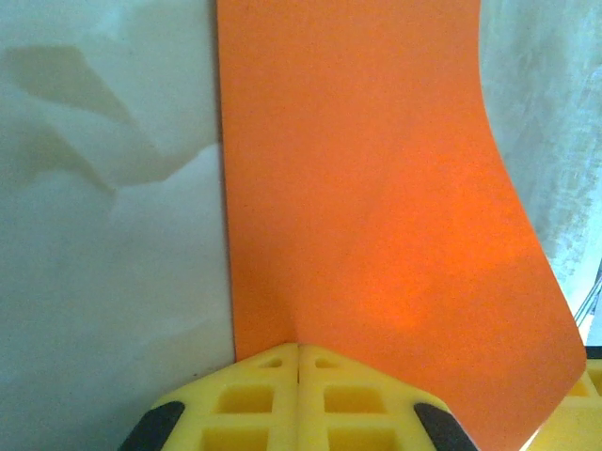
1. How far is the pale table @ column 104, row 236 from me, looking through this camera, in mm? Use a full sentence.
In this image, the depth of the pale table @ column 104, row 236 is roughly 57 mm.
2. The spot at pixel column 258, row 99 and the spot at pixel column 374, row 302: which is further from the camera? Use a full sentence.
Measured from the camera, the farther of the spot at pixel column 258, row 99 and the spot at pixel column 374, row 302 is the spot at pixel column 374, row 302.
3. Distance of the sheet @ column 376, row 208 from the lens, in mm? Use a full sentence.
The range from the camera to the sheet @ column 376, row 208 is 99 mm.
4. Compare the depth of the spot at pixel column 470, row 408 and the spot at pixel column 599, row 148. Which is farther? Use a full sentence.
Of the pair the spot at pixel column 470, row 408 and the spot at pixel column 599, row 148, the one farther out is the spot at pixel column 599, row 148.
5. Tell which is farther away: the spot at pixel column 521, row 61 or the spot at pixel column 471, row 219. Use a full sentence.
Of the spot at pixel column 521, row 61 and the spot at pixel column 471, row 219, the one sitting further away is the spot at pixel column 521, row 61.
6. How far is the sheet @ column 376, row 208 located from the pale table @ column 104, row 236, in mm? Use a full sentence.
The sheet @ column 376, row 208 and the pale table @ column 104, row 236 are 67 mm apart.
